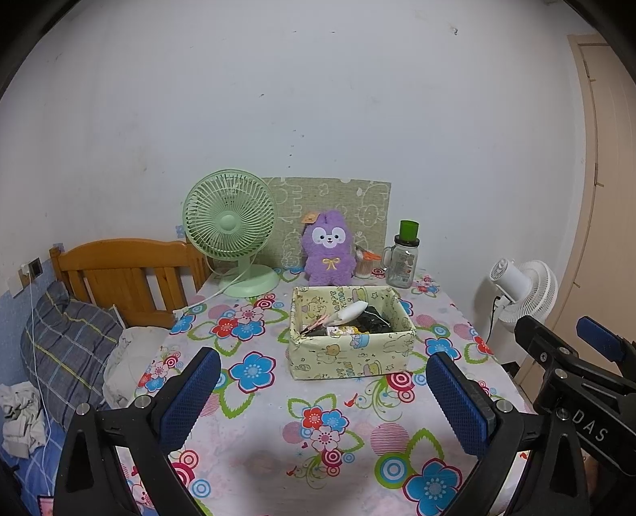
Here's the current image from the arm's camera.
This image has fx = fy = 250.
Which is farther away in this picture, the counter at (255,432) or the purple plush at (328,249)?
The purple plush
How far off is the spot at (486,129) from whoever took this picture?
24.7 inches
Guess how far the spot at (170,166) is from the lens.
25.8 inches
Can you tell how far the spot at (402,142) is from the camera?
26.1 inches
